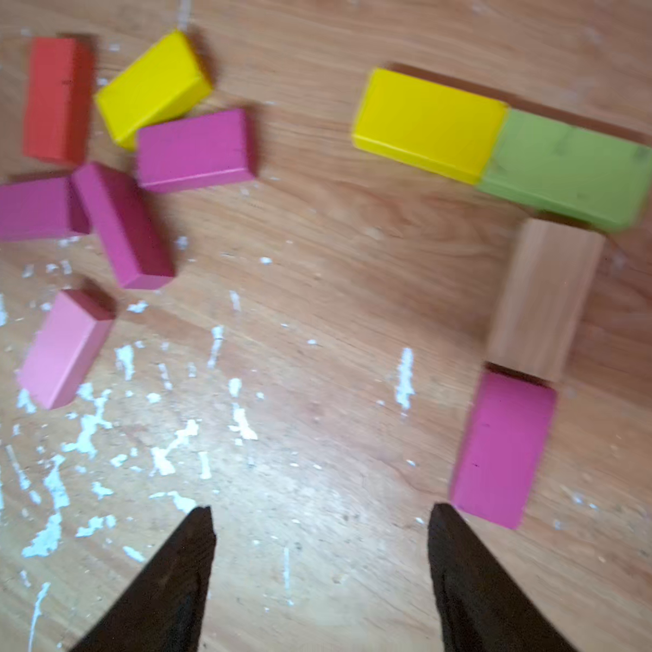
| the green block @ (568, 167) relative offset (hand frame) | right by 100 millimeters, up by 73 millimeters, forward by 100 millimeters |
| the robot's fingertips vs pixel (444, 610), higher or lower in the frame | higher |
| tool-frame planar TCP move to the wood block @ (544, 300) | right by 93 millimeters, up by 25 millimeters |
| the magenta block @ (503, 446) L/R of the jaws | right |
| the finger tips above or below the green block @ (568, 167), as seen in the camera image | below |
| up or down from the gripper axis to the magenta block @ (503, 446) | down |
